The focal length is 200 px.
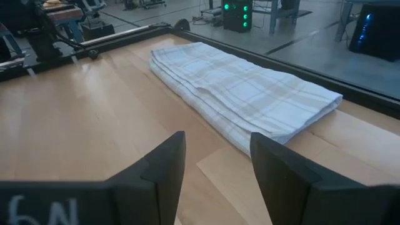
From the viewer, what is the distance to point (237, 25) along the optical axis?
3535 mm

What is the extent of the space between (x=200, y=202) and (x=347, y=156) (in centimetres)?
17.1

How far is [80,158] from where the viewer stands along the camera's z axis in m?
0.27

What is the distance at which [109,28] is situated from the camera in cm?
217.1

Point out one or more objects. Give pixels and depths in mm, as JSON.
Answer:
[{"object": "folded checked cloth", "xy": [241, 93], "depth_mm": 308}]

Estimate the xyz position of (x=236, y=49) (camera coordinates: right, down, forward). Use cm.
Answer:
(9.0, -14.6, 47.5)

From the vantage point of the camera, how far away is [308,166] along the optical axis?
69 mm

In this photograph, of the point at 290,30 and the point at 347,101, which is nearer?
the point at 347,101

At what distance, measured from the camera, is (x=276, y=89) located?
12.13 inches

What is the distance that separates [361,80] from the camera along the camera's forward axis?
1976 mm

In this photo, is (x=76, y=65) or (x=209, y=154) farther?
(x=76, y=65)

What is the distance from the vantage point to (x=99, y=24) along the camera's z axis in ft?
7.20

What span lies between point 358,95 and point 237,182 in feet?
0.73

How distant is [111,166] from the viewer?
0.823 feet

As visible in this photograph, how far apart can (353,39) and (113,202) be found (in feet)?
10.77

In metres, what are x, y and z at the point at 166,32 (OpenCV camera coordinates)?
(-0.113, -0.283, 0.718)

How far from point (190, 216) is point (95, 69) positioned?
463mm

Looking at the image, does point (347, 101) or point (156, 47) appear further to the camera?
point (156, 47)
